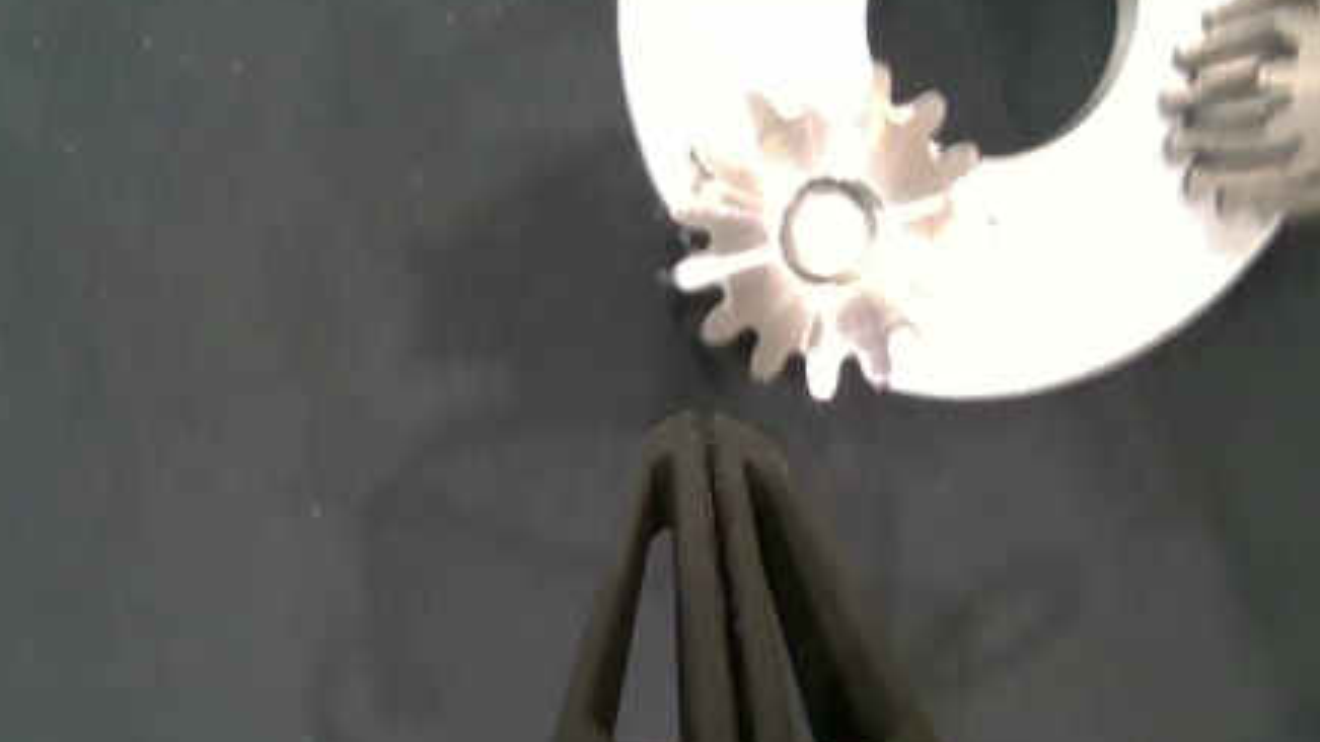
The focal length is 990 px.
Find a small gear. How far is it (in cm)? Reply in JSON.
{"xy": [816, 211], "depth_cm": 15.7}
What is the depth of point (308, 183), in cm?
17.7
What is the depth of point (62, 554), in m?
0.188
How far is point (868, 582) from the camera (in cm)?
20.7
